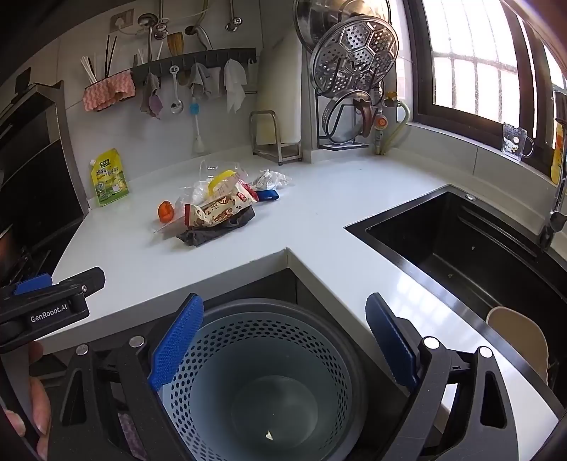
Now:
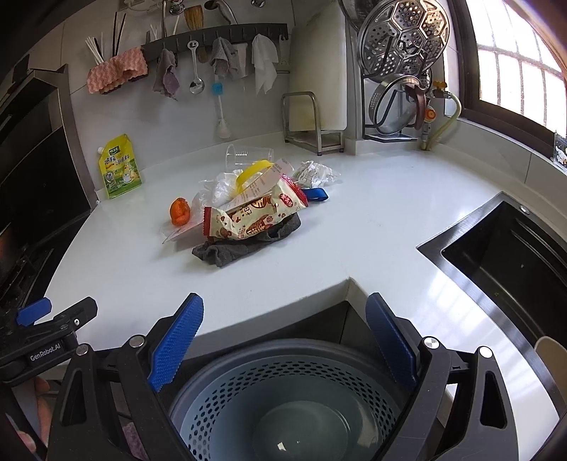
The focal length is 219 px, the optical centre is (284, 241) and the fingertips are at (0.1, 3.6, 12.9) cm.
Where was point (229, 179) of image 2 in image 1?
[203, 185]
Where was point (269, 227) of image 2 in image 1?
[230, 216]
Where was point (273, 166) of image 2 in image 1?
[235, 174]
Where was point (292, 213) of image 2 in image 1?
[247, 206]
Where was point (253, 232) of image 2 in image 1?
[219, 220]
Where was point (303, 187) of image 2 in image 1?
[259, 189]
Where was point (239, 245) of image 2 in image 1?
[210, 230]
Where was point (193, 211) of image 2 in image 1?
[176, 211]
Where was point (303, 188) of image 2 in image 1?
[259, 190]
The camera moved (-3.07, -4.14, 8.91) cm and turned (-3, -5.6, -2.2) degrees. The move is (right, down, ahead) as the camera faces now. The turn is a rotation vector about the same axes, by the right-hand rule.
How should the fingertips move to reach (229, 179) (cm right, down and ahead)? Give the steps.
Same point in image 1: (203, 185)
Lens distortion: small
Corrected for the turn = (203, 185) rotated by (3, 5.6, 2.2) degrees = (228, 172)
Disparity in y = 172 − 179 = -7 px, too small to triangulate
Estimated depth ≈ 30.5 cm
Right of the camera ≈ -8.0 cm
Down from the camera ≈ -9.1 cm
From the fingertips = (right, down, depth) − fingertips = (-8.0, -9.1, 30.5) − (0.1, 3.6, 12.9) = (-8.1, -12.7, 17.6) cm
Between the fingers? no
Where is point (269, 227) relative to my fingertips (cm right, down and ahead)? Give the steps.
Same point in image 1: (230, 216)
Lens distortion: small
Corrected for the turn = (230, 216) rotated by (3, 5.6, 2.2) degrees = (253, 203)
Disparity in y = 203 − 227 = -24 px
Pixels from centre = 203 − 241 = -38 px
Depth = (focal length × move down − pixels from centre × move ahead) / disparity = (219 × (-4.14) − (-38) × 8.91) / (-24) = (-906.66 − (-338.58)) / (-24) = -568.08 / (-24) = 23.7 cm
Right of the camera = (x − centre x) × depth / focal length = (269 − 284) × 23.7 / 219 = -1.6 cm
Down from the camera = (y − centre y) × depth / focal length = (227 − 241) × 23.7 / 219 = -1.5 cm
From the fingertips = (right, down, depth) − fingertips = (-1.6, -1.5, 23.7) − (0.1, 3.6, 12.9) = (-1.7, -5.1, 10.8) cm
Between the fingers? no
